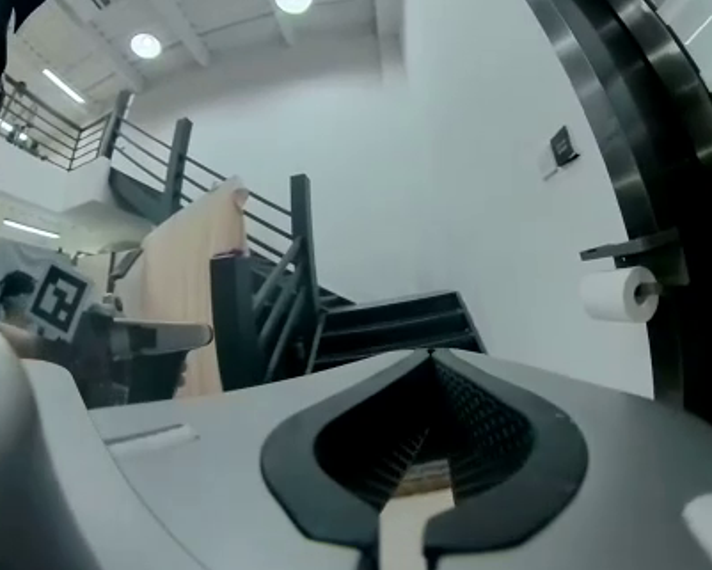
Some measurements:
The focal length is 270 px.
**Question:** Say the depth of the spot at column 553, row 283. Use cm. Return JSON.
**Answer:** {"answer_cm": 73.1}

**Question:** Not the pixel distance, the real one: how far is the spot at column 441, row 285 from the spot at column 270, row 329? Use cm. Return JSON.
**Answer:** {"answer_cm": 203.4}

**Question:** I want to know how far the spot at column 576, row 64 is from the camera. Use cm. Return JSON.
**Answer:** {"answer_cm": 30.4}

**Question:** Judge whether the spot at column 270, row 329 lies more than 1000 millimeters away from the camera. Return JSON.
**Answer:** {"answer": true}

